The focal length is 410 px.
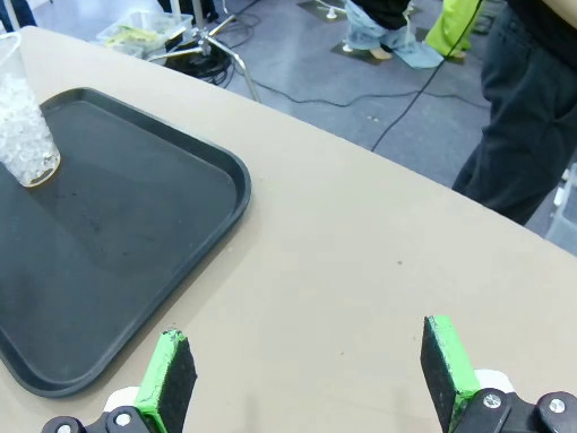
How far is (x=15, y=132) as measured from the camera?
1.085 ft

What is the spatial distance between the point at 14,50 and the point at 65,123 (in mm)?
158

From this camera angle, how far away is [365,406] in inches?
9.29

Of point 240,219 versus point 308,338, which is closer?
point 308,338

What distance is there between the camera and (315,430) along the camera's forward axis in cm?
22.8

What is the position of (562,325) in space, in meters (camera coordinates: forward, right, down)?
(0.257, 0.210, 0.082)

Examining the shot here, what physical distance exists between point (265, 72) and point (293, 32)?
1.533ft

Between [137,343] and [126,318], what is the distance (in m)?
0.021

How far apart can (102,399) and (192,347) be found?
3.05 inches

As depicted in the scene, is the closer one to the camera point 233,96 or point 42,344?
point 42,344

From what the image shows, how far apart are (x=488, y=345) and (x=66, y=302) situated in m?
0.324

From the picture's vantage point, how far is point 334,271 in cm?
30.4

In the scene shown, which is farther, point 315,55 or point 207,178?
point 315,55

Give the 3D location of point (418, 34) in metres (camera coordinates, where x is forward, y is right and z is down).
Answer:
(2.059, 0.703, -1.030)

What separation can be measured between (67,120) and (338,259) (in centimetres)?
37.1

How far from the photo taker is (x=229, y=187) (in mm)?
359

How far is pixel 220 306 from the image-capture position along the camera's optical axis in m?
0.291

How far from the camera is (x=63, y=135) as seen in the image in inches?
16.89

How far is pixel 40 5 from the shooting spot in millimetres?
2924

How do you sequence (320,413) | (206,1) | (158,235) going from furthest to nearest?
(206,1) → (158,235) → (320,413)

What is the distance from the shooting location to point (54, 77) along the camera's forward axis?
0.528 metres

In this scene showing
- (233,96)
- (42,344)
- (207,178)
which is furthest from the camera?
(233,96)

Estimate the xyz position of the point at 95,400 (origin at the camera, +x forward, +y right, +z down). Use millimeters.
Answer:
(245, -138, 126)
